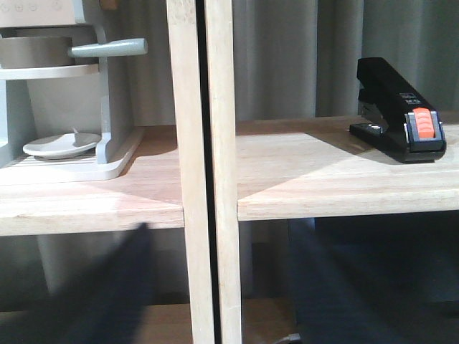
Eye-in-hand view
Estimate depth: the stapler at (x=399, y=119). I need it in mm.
338 millimeters
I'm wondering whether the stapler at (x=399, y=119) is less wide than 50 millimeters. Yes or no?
No
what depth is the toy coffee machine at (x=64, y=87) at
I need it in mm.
422 millimeters
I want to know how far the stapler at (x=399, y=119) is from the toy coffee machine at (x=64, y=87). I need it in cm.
37.0 centimeters
